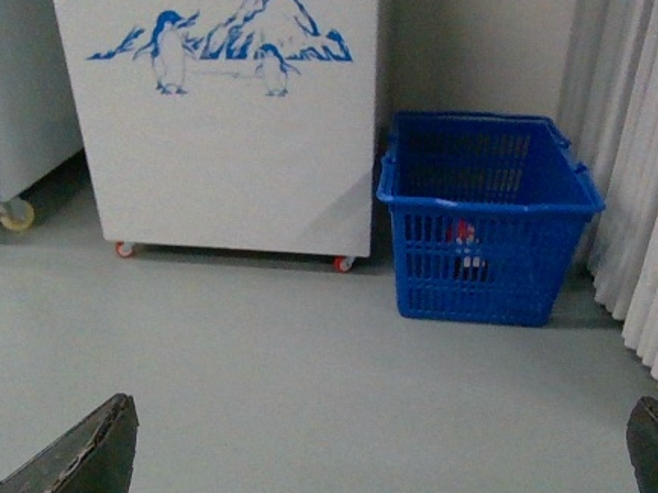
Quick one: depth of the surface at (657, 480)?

91 mm.

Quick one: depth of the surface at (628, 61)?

977 mm.

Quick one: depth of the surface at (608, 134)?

1040 mm.

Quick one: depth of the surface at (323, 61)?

919 mm.

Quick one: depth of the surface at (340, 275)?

1106 mm.

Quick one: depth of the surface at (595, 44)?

1188 mm.

